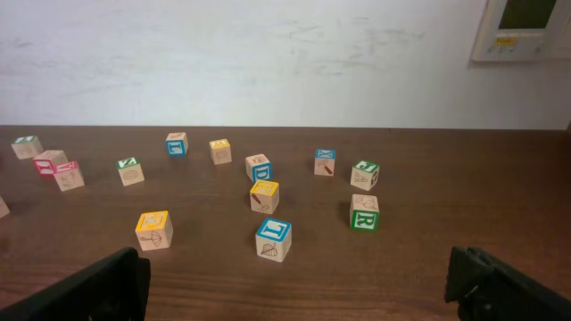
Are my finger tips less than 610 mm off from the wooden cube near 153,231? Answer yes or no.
yes
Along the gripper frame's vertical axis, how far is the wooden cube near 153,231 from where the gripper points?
down 131 mm
